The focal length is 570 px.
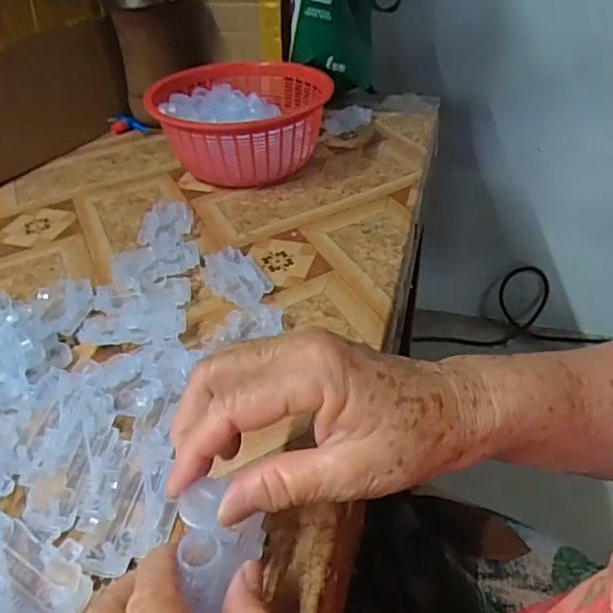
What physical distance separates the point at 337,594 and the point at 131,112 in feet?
2.205

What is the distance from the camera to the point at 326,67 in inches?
30.09

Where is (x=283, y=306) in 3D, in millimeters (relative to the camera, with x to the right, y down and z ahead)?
(-18, 0, 440)

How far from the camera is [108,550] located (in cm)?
27.5

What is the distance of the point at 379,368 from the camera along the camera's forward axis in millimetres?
242

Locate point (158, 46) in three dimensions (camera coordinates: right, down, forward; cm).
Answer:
(-18.4, -32.3, 71.1)

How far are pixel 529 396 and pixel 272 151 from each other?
40.1 cm

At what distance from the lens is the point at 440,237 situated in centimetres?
167.8

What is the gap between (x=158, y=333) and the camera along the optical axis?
40.2 centimetres

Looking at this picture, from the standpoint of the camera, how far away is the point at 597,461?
30.0 centimetres

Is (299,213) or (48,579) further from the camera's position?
(299,213)

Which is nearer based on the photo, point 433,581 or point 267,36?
point 433,581

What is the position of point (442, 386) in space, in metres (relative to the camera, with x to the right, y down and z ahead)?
(0.060, 0.035, 0.253)

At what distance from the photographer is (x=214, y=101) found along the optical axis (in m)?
0.672

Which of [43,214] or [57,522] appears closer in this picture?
[57,522]

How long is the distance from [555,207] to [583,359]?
1368 millimetres

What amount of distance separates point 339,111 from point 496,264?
1.082m

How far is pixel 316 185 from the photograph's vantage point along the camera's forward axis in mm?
606

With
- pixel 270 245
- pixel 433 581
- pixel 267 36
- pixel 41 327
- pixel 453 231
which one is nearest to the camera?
pixel 41 327

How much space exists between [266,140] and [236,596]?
0.434 meters

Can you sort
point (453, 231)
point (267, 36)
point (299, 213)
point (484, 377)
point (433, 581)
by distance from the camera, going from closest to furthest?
point (484, 377), point (433, 581), point (299, 213), point (267, 36), point (453, 231)

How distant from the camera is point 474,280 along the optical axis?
172.1cm

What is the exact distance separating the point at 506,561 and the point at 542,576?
2.7 centimetres
